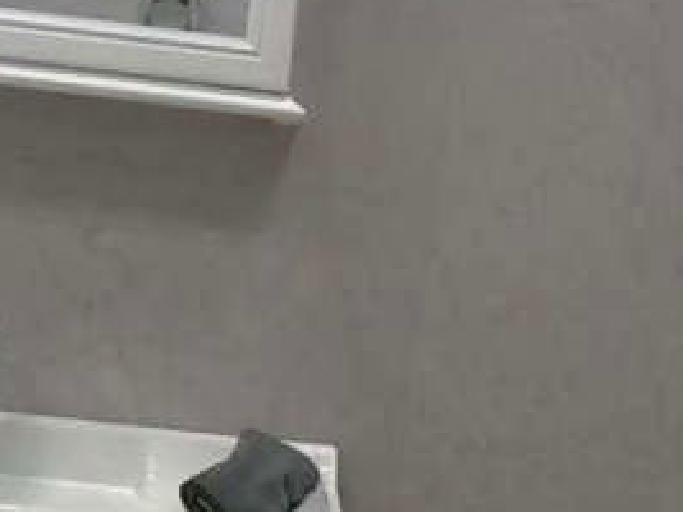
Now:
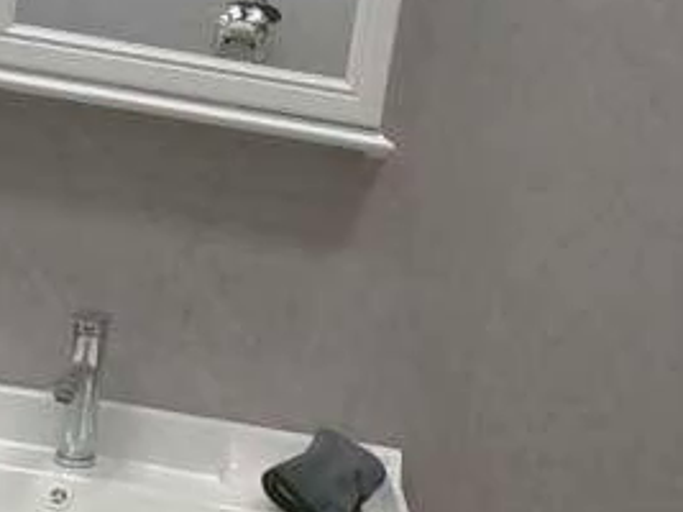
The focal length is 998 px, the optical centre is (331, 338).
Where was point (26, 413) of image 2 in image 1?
out of view
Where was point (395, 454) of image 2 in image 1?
[329, 452]
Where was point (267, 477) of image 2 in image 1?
[185, 489]
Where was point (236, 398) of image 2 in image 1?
[150, 401]
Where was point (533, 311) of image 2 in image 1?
[473, 286]
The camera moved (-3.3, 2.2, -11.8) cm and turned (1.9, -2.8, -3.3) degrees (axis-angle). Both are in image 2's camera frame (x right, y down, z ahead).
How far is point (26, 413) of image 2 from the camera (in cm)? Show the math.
Same point in image 1: out of view, so can't triangulate
Depth by eye ≈ 120.0 cm
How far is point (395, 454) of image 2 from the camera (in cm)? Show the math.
Same point in image 1: (329, 452)
Lens distortion: small
Without the rotation = (329, 452) rotated by (-1.9, 2.8, 3.3) degrees = (370, 487)
Disparity in y = 487 - 454 = 33 px
Pixels from centre = 487 - 338 = 149 px
Depth = (focal length · move down - pixels from centre · move ahead) / disparity = (998 · 2.2 - 149 · (-11.8)) / 33 = (2195.6 - (-1758.2)) / 33 = 3953.8 / 33 = 119.8 cm
